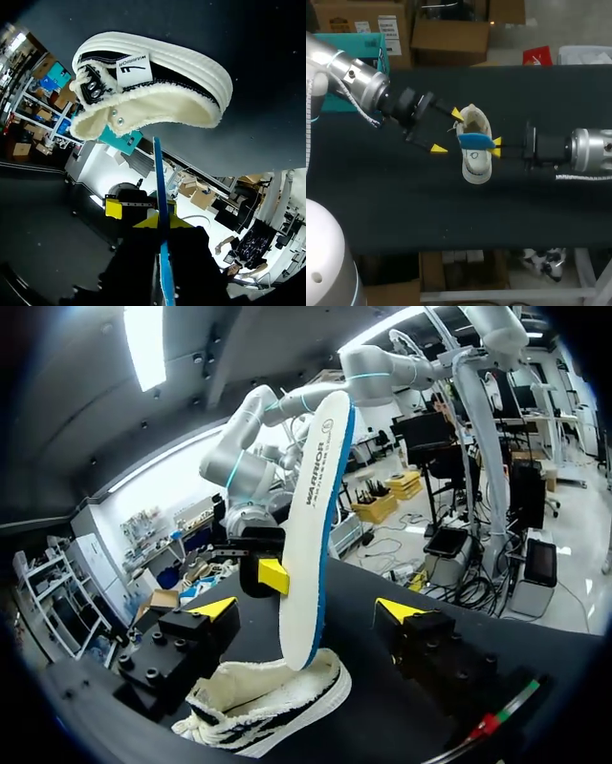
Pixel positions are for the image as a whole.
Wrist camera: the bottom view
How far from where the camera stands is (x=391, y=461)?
188.33 inches

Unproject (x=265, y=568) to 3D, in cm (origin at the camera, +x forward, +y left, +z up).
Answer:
(19.6, 4.2, -3.8)

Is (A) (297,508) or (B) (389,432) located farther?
(B) (389,432)

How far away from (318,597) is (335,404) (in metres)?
0.142

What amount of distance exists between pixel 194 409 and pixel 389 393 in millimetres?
4661

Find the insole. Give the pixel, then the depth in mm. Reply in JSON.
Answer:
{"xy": [320, 525], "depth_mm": 133}

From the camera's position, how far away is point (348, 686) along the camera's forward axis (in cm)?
18.5

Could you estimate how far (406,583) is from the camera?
1241 mm

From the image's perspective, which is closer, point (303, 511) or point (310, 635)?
point (310, 635)

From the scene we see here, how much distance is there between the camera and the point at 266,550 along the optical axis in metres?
0.260

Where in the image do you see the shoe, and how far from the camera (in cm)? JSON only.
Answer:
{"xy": [269, 701], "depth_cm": 19.4}

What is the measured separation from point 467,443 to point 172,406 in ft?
15.691

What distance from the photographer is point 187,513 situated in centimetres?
397.7

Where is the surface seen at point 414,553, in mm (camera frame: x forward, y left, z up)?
(1503, -882, -197)

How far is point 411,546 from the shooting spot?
5.274 feet

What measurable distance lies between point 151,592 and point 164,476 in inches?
104.88

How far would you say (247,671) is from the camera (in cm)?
18.2

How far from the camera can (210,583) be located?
1.091m

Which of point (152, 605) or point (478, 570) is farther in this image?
point (152, 605)
